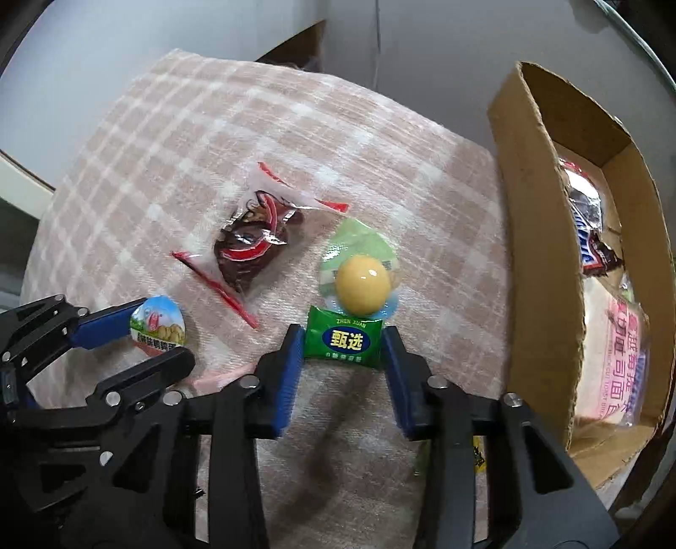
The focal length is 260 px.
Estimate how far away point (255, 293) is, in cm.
12.9
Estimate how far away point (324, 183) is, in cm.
14.2
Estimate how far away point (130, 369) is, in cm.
7.9
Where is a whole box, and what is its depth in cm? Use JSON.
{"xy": [538, 113], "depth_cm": 8.4}
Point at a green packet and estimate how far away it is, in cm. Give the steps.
Pixel: (336, 336)
Endpoints: (340, 360), (347, 315)
Span in the image = √((347 - 340)² + (360 - 315)²) = 46 px
True span ≈ 2.1 cm
Distance = focal length · true span / span in the image = 260 · 2.1 / 46 = 11.9 cm
